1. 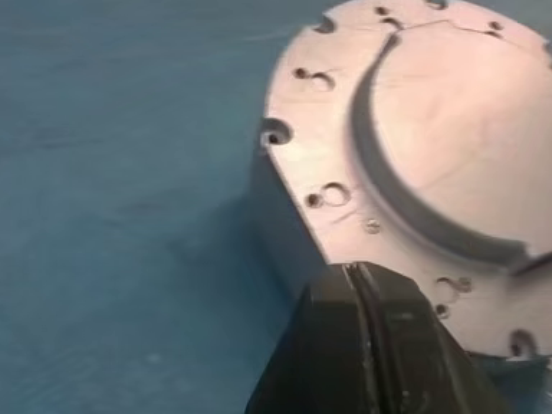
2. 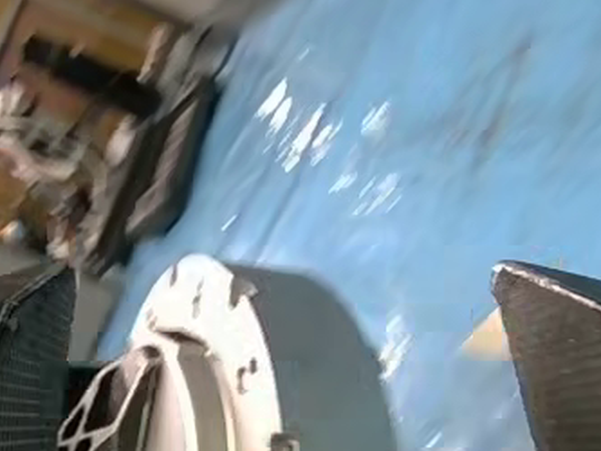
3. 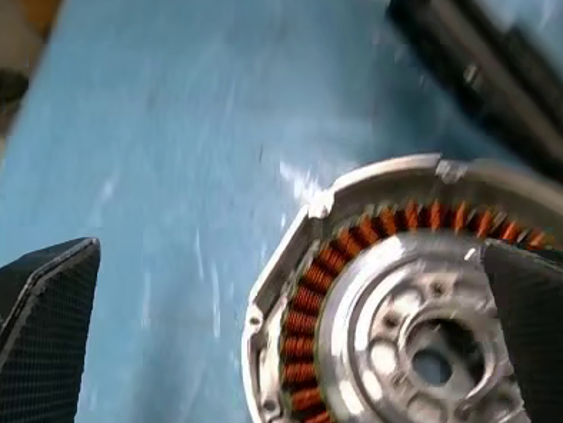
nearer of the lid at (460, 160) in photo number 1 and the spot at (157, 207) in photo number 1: The lid at (460, 160) in photo number 1
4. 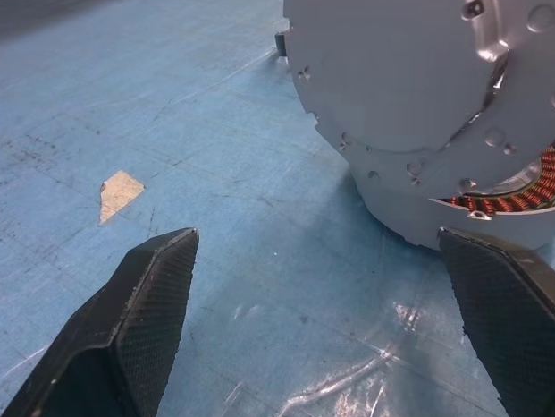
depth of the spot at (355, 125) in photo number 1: 12 cm
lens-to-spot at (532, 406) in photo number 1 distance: 12 cm
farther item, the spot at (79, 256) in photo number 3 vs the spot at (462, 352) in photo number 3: The spot at (462, 352) in photo number 3
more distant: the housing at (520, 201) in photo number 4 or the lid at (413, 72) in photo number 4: The housing
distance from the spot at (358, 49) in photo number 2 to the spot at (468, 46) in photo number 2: 12 cm
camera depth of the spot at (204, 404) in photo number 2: 12 cm
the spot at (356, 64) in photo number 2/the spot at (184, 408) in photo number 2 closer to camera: The spot at (184, 408) in photo number 2
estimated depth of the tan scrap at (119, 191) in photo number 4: 18 cm
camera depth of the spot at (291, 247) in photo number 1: 12 cm
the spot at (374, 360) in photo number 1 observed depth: 7 cm
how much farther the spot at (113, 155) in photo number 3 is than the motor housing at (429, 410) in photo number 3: 7 cm
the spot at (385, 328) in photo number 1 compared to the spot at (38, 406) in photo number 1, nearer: The spot at (385, 328) in photo number 1
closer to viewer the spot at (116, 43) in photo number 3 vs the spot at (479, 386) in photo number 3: The spot at (479, 386) in photo number 3
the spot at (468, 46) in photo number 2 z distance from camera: 30 cm
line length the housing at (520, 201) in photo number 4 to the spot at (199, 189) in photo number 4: 14 cm
